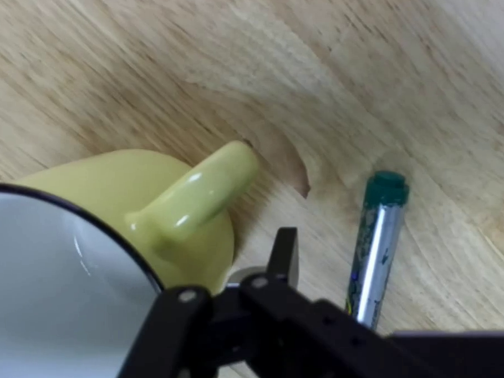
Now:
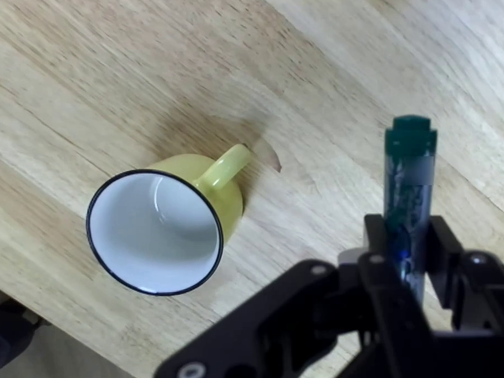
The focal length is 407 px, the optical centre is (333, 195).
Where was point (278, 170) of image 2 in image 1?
[303, 194]
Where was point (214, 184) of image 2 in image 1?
[176, 225]
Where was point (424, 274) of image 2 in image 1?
moved
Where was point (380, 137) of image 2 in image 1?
[496, 152]
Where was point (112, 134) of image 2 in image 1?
[4, 100]
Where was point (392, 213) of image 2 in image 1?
moved
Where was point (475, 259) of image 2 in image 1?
on the gripper
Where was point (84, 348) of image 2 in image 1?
hidden
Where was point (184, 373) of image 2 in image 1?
on the gripper
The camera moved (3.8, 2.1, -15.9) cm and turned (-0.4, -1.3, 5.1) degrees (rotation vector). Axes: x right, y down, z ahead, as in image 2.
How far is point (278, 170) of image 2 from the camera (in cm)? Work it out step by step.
Same point in image 1: (303, 194)
Lens distortion: small
Without the rotation = (303, 194) rotated by (0.4, 1.3, -5.1) degrees = (312, 193)
Shift in x = 312 − 278 = 34 px
Pixels from centre = 312 − 333 = -21 px
Depth = (focal length × move right − pixels from centre × move ahead) / shift = (407 × 3.8 − (-21) × (-15.9)) / 34 = (1546.6 − 333.9) / 34 = 1212.7 / 34 = 35.7 cm
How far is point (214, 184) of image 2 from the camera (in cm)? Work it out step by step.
Same point in image 1: (176, 225)
Lens distortion: small
Without the rotation = (176, 225) rotated by (0.4, 1.3, -5.1) degrees = (190, 235)
Shift in y = 235 − 184 = 51 px
Pixels from centre = 235 − 195 = 40 px
Depth = (focal length × move down − pixels from centre × move ahead) / shift = (407 × 2.1 − 40 × (-15.9)) / 51 = (854.7 − (-636)) / 51 = 1490.7 / 51 = 29.2 cm
